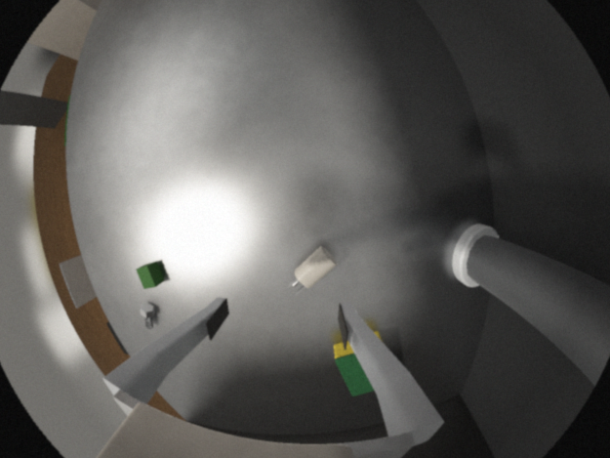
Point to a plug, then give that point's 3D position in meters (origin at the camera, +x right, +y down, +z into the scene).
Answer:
[313,269], at (0.009, 0.043, 0.217)

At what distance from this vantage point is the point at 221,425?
354 mm

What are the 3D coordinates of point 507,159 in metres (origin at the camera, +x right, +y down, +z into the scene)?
(0.262, -0.088, 0.165)

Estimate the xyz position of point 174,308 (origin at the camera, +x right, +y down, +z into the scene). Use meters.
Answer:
(-0.211, 0.129, 0.271)

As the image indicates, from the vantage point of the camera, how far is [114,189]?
239 mm

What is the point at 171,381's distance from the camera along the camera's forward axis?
1.057ft

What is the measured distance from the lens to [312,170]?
8.77 inches

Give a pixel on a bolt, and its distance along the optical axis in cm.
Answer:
(148, 313), 25.6 cm

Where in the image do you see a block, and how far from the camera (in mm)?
(150,274), 236 mm

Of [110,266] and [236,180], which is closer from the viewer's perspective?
[236,180]

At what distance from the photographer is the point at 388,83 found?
0.643ft

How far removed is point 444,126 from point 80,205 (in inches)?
26.18

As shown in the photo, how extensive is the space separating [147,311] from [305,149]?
0.348 m

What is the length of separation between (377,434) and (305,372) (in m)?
0.310

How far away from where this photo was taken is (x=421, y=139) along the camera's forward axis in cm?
20.8

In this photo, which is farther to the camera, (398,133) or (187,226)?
(187,226)

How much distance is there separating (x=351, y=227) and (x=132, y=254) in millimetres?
345

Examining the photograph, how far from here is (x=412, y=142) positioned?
209 millimetres

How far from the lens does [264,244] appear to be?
242 millimetres

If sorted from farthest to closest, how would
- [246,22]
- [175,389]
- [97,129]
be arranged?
[175,389] → [97,129] → [246,22]
